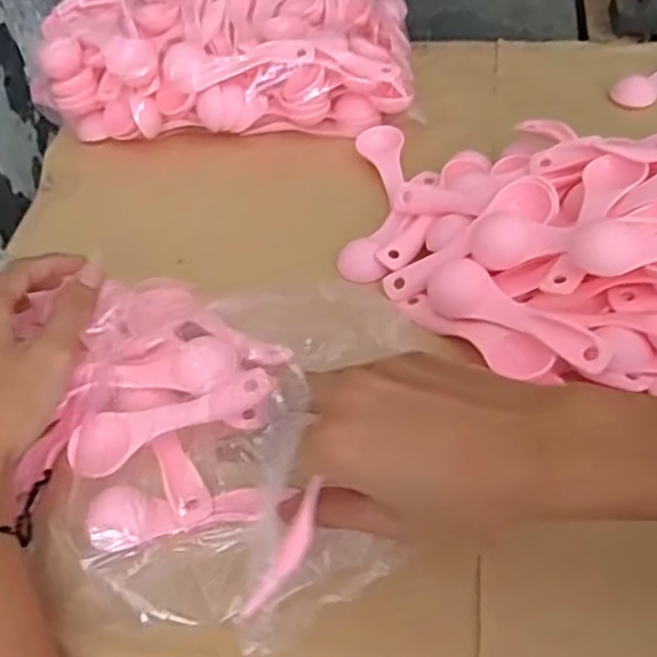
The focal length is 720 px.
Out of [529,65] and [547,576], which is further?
[529,65]

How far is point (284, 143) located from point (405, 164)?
111mm

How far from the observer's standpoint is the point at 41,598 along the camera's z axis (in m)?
0.340

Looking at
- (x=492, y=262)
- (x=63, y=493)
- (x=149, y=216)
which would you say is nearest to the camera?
(x=63, y=493)

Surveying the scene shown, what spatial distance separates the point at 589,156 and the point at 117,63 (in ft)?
1.171

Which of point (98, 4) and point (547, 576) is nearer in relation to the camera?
point (547, 576)

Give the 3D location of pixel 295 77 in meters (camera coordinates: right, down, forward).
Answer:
(-0.024, -0.191, 0.568)

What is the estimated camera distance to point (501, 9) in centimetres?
71.9

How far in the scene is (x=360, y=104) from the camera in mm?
580

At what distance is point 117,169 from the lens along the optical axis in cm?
60.5

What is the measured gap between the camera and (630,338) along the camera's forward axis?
0.372 metres

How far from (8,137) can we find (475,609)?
47.06 inches

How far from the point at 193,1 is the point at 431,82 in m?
0.205

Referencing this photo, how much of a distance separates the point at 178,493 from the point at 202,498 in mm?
13

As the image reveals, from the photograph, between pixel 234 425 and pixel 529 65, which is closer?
pixel 234 425

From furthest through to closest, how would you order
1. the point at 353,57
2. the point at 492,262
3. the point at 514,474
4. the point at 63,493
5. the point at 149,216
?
the point at 149,216 > the point at 353,57 > the point at 492,262 > the point at 63,493 > the point at 514,474

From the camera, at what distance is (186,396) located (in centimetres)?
41.2

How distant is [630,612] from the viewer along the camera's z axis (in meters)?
0.311

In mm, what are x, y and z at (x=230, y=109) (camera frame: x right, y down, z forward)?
(-75, -169, 577)

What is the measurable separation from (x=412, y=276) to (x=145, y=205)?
0.885ft

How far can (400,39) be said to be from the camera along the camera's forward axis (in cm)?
61.0

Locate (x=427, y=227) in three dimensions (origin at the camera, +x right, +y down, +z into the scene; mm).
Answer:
(66, -66, 475)

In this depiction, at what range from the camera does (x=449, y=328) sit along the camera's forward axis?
0.415 m
